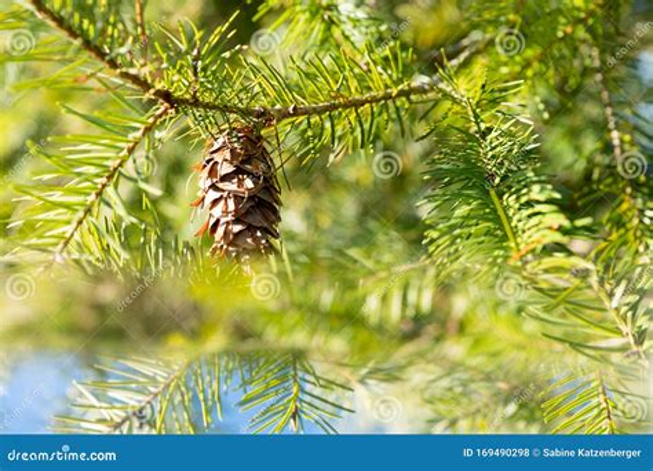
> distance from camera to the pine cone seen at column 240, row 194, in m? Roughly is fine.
0.55 meters.
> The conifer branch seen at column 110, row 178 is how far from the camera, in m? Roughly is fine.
0.51 meters.
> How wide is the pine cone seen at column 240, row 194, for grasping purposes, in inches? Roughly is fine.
2 inches.
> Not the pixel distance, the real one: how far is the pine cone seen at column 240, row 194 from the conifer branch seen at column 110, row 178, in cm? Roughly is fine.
8 centimeters.
